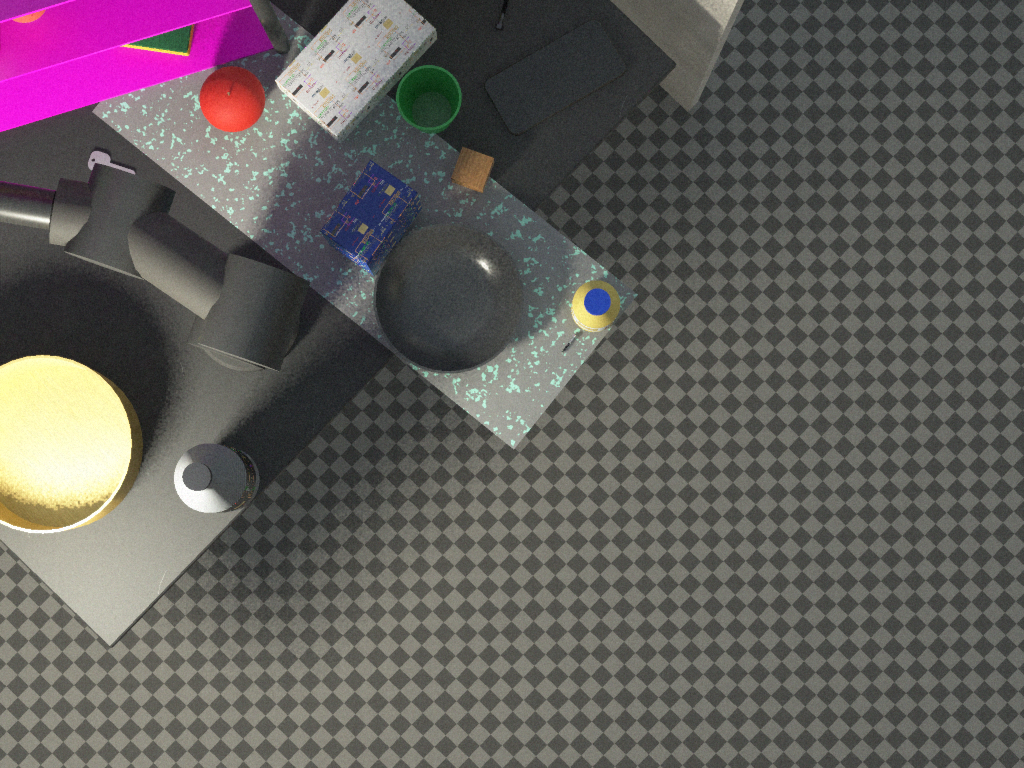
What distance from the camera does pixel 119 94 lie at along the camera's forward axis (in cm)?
312.8

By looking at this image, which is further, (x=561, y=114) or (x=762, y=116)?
(x=762, y=116)

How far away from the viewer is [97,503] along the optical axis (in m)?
3.110

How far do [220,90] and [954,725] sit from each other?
4.804 feet

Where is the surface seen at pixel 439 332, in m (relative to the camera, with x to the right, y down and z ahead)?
(-0.085, -0.060, 3.118)

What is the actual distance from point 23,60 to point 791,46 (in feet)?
4.457

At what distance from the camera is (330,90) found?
3.069m

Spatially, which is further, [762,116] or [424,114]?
[762,116]

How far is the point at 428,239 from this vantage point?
310.4 centimetres

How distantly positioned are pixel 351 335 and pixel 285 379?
9.2 centimetres

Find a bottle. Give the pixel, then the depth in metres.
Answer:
(595,306), 3.010 metres

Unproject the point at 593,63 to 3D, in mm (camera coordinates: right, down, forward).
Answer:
(95, -375, 3129)

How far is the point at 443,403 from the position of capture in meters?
3.823

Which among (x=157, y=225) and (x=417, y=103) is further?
(x=417, y=103)

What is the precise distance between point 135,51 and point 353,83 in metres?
0.270

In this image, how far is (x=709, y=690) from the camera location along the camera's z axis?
380.4 centimetres

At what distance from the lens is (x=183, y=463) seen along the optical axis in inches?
114.61

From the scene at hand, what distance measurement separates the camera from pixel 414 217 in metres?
3.114
